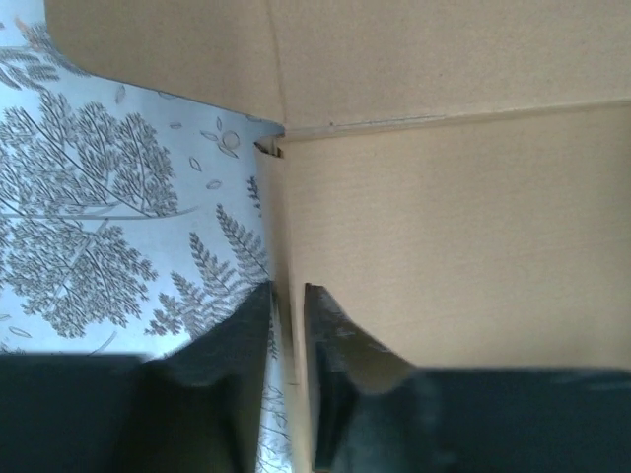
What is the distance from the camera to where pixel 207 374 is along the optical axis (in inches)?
2.77

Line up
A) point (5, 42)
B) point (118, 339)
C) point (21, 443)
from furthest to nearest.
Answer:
point (118, 339)
point (5, 42)
point (21, 443)

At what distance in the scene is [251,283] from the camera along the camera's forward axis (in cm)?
20.4

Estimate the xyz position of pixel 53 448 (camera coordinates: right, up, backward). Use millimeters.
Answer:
(-18, -15, -28)

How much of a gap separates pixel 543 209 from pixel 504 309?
0.184 feet

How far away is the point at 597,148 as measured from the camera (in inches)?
8.47

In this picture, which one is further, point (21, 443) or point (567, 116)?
point (567, 116)

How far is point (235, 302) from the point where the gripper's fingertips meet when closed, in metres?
0.06

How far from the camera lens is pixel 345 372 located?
0.07 meters

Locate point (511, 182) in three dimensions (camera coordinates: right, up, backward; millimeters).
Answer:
(95, 26, -210)

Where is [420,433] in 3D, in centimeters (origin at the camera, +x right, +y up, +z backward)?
(0.8, -1.4, -3.1)

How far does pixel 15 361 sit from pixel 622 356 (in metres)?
0.31

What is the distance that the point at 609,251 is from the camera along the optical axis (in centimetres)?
23.4

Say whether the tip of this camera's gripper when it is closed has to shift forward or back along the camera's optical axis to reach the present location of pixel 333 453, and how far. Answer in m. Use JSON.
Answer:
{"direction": "back", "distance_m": 0.091}

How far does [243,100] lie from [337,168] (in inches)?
2.12

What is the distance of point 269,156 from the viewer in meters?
0.18

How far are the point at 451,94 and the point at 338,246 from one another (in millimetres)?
81

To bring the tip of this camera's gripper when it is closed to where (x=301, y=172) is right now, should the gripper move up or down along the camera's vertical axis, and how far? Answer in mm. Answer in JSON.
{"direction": "up", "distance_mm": 49}

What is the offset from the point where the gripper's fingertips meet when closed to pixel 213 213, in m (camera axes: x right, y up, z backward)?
(-0.037, 0.031, -0.044)

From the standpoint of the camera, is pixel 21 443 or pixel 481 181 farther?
pixel 481 181

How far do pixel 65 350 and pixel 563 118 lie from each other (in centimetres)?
26.0

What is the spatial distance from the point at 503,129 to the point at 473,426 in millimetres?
198

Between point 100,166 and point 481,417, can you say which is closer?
point 481,417

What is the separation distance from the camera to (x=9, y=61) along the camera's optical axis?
0.532 ft

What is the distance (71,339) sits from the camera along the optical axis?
0.19 metres

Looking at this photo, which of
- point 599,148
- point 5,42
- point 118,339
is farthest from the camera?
point 599,148

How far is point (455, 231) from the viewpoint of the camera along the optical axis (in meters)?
0.21
